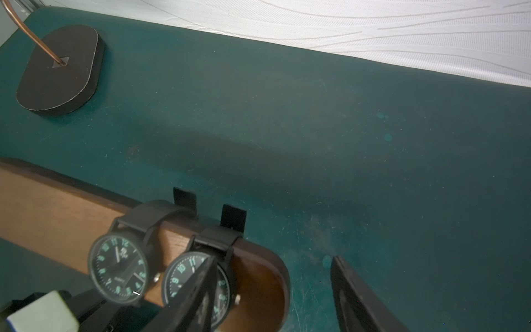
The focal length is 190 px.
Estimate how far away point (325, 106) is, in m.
0.356
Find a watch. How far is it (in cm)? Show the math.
Pixel: (124, 254)
Edges: (106, 233), (161, 261)
Apparent size = sqrt((161 - 106)**2 + (261 - 233)**2) = 62 px
Physical size ~ 3.4 cm
Distance = focal length * physical size / apparent size = 190 * 3.4 / 62 = 10.4 cm
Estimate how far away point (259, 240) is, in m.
0.264
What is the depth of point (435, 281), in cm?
24.5
